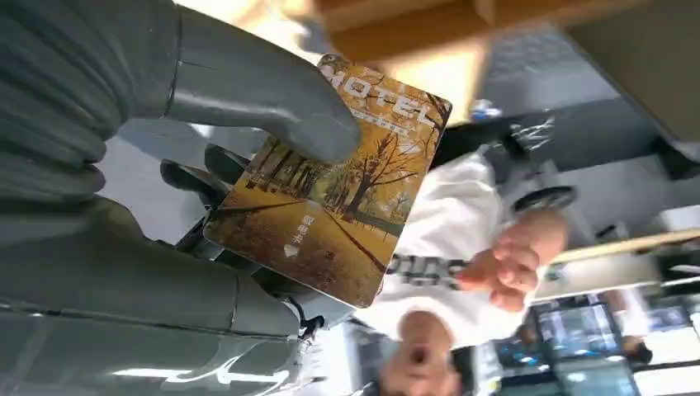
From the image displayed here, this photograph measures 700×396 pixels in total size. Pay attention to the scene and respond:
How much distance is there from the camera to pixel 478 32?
226 mm

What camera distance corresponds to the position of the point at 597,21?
235 millimetres

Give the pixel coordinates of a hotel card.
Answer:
(329, 199)
